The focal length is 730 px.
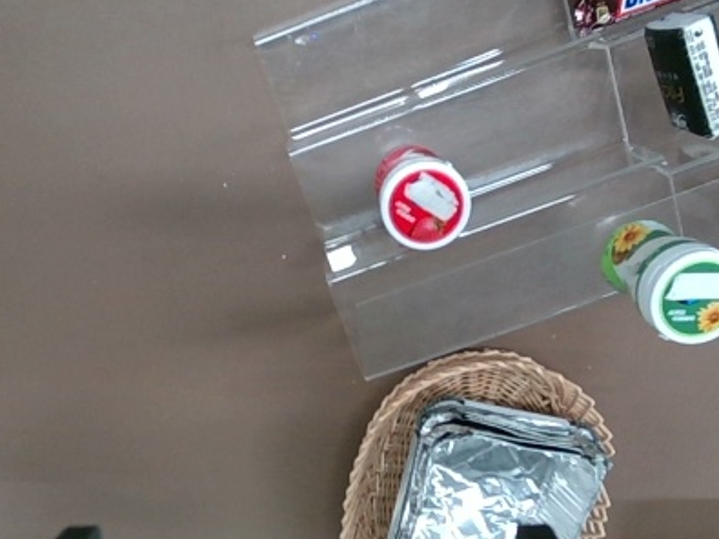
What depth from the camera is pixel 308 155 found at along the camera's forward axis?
0.557 m

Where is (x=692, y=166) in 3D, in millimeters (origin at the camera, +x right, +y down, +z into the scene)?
(224, -69, 488)

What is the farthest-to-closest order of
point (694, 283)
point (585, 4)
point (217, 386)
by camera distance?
1. point (217, 386)
2. point (585, 4)
3. point (694, 283)

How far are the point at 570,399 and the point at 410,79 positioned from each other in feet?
0.970

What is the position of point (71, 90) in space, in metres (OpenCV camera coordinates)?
(-0.215, -0.134, 0.546)

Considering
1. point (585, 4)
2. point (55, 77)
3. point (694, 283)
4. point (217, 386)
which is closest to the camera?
point (694, 283)

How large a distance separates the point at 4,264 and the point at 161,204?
0.446 feet

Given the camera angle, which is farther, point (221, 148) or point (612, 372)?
point (612, 372)

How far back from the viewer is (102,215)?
0.575m

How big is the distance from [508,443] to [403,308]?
0.145 metres

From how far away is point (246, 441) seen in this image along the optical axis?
0.639m

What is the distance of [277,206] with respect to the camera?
0.581 m

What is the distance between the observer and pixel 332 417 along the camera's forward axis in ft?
2.094

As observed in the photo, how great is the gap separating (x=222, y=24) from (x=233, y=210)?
0.459 ft

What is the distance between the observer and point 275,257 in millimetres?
594

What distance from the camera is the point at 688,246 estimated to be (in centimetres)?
37.9

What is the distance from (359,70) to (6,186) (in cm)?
28.7

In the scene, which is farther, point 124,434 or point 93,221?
point 124,434

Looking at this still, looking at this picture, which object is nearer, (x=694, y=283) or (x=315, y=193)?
(x=694, y=283)

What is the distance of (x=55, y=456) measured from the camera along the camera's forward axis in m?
0.637

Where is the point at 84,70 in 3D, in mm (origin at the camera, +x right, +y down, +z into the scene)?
(-204, -148, 542)

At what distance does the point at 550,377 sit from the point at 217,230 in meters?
0.301

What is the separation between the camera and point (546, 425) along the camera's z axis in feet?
1.884
